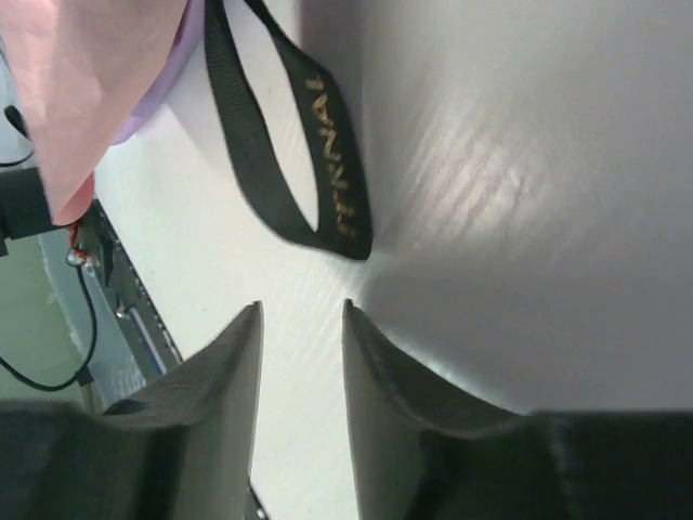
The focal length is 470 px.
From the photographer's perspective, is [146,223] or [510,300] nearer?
[510,300]

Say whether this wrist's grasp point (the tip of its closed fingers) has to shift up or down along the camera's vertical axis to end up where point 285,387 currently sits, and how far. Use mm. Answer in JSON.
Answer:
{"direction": "down", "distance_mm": 42}

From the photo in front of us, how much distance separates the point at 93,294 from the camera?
0.51 m

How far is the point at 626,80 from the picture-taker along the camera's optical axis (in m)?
0.08

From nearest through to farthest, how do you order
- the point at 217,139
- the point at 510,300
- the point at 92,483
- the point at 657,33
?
the point at 92,483
the point at 657,33
the point at 510,300
the point at 217,139

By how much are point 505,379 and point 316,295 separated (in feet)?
0.24

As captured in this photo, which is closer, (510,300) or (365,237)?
(510,300)

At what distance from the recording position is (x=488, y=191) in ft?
0.34

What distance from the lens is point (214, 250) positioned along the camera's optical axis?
228 millimetres

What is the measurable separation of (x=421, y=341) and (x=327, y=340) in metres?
0.05

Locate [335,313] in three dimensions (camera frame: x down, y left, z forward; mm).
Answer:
(19, 4, 164)

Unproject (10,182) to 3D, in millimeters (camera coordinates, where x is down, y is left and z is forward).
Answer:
(-69, 298, 387)

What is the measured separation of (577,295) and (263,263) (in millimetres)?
127

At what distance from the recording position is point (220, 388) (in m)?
0.08

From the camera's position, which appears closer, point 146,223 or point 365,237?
point 365,237

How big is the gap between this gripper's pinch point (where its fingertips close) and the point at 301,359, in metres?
0.05

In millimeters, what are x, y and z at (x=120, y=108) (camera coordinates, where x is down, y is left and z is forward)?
(-48, 71, 141)

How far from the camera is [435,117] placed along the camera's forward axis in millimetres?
109

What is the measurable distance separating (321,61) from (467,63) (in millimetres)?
48

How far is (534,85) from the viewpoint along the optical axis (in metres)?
0.09

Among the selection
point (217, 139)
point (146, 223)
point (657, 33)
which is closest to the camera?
point (657, 33)

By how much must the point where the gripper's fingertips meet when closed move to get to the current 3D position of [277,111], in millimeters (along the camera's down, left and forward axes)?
(-67, 9, 6)

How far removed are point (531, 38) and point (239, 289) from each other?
0.542 ft

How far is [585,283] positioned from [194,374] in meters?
0.08

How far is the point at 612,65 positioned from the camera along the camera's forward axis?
8.1 centimetres

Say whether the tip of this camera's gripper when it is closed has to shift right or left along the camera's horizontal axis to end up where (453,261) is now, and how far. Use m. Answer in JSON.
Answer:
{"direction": "right", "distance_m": 0.040}

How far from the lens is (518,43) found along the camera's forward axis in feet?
0.30
